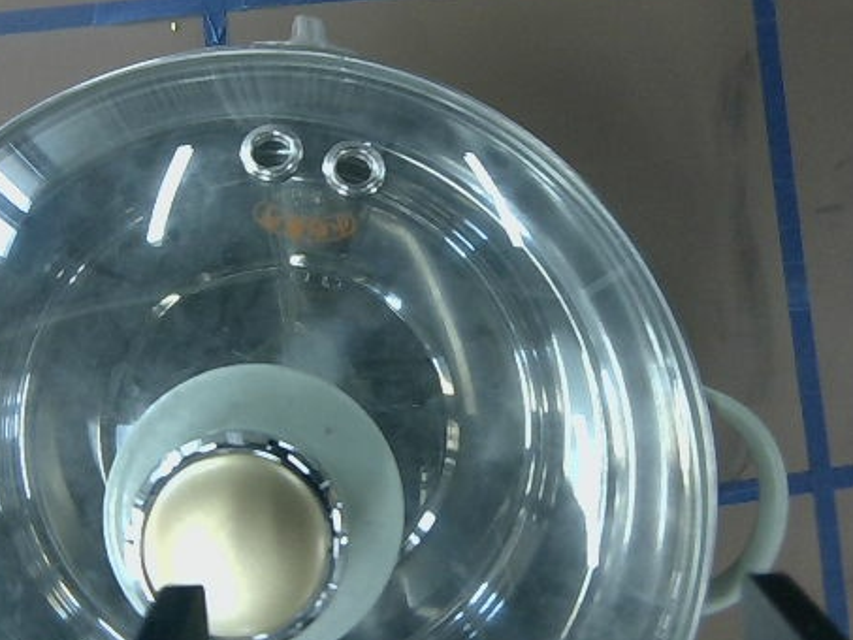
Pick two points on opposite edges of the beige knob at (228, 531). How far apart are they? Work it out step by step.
Physical size ~ 3.9 cm
Endpoints: (167, 480), (313, 602)
Apparent size = sqrt((313 - 167)**2 + (602 - 480)**2) = 190 px
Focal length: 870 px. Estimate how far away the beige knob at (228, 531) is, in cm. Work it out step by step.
Depth = focal length * physical size / apparent size = 870 * 3.9 / 190 = 17.9 cm
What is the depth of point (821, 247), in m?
0.39
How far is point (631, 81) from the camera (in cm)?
38.4
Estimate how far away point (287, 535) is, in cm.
17.8
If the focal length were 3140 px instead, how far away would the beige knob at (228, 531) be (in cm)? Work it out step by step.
Depth = focal length * physical size / apparent size = 3140 * 3.9 / 190 = 64.5 cm
